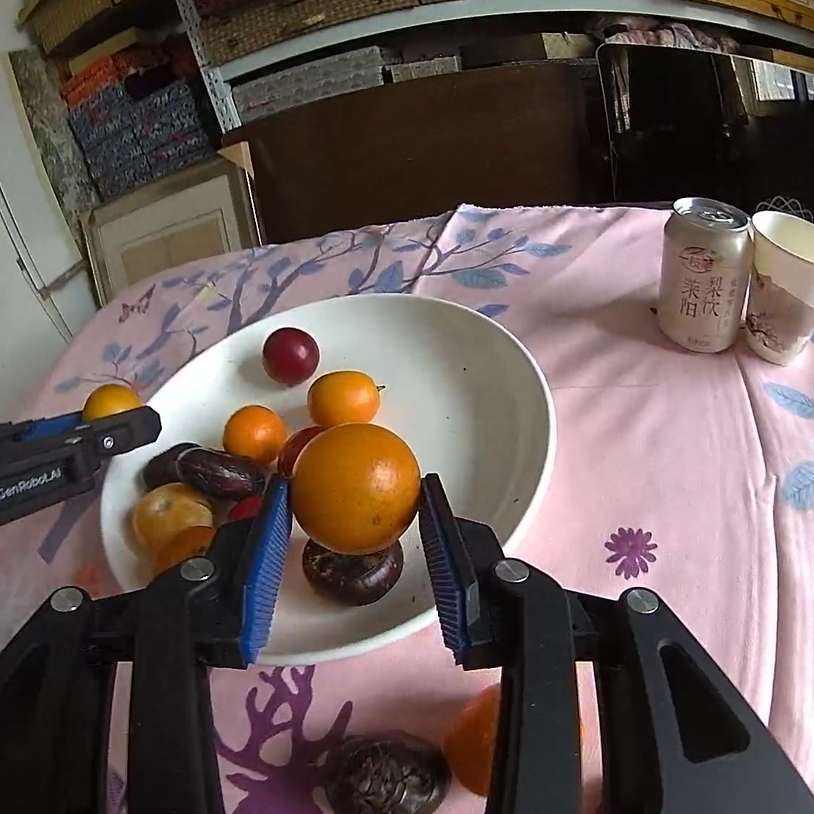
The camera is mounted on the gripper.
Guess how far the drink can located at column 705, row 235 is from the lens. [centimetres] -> 19 centimetres
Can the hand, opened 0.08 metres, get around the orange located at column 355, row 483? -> yes
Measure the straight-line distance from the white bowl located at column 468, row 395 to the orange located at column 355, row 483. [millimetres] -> 164 millimetres
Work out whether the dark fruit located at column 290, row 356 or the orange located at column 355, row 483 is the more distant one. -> the dark fruit
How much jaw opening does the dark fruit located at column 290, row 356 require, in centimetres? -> 4 centimetres
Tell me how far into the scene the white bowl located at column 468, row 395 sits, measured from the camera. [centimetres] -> 26 centimetres
